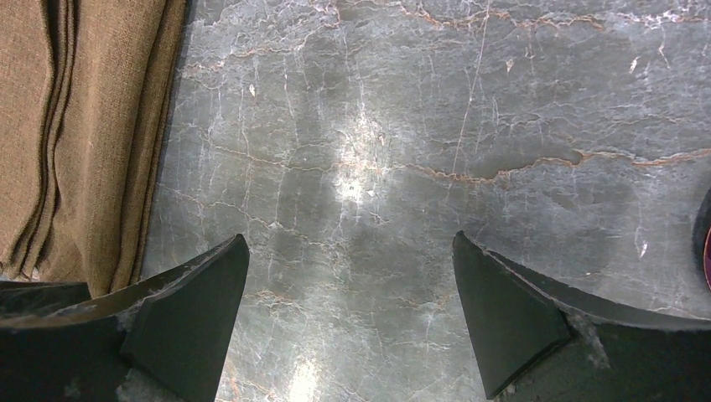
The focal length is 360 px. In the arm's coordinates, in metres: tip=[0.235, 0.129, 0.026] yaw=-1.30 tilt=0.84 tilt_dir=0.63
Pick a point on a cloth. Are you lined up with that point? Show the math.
Cloth: at (90, 50)
Spot straight below the gripper: (367, 233)
Error right in the picture ≈ -0.166 m
Error up in the picture ≈ 0.098 m
Picture right, in the arm's axes = (cos(yaw), sin(yaw)) = (cos(-1.30), sin(-1.30)) = (0.267, -0.964)
Picture up, in the arm's axes = (-sin(yaw), cos(yaw)) = (0.964, 0.267)
Move = error right * picture right + error up * picture up = -0.166 * (0.267, -0.964) + 0.098 * (0.964, 0.267) = (0.050, 0.186) m
New position = tip + move = (0.235, 0.129) + (0.050, 0.186) = (0.285, 0.315) m
Length of the move = sqrt(0.050^2 + 0.186^2) = 0.193 m
Lined up (within 0.02 m)? 0.193 >= 0.02, so no
